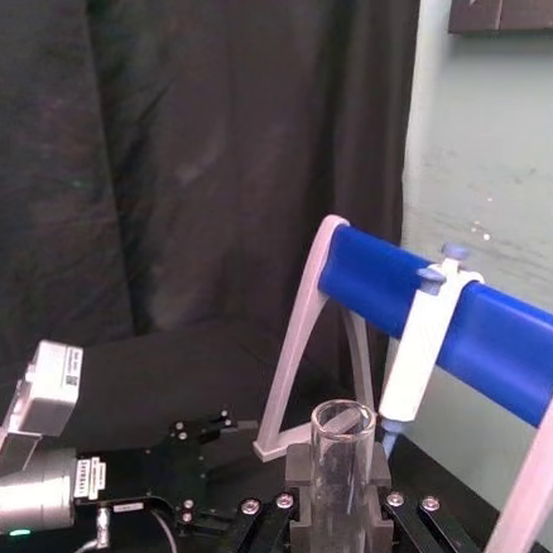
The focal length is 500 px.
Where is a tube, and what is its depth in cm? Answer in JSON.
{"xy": [344, 423], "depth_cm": 15.0}
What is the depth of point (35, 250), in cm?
67.3
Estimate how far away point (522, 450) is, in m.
0.840
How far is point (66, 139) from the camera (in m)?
0.633
